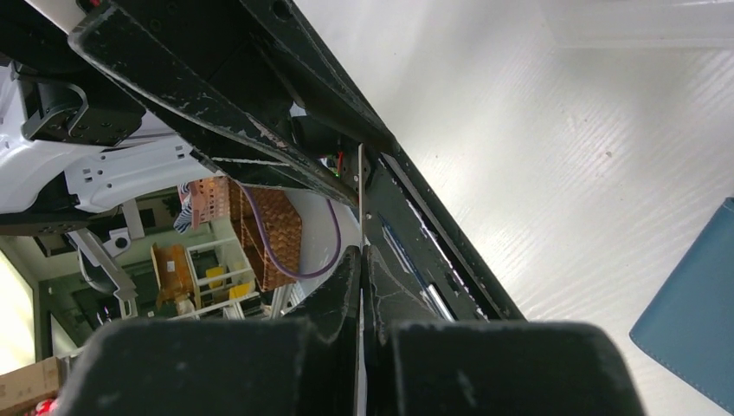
Camera-to-surface at column 598, row 62 range (cm)?

23.8 cm

What's the camera depth reading for the surface at column 402, row 152 (cm)?

43.4 cm

For this image, is the camera closer to the surface at column 180, row 217 or not, when compared with the surface at column 346, row 170?

no

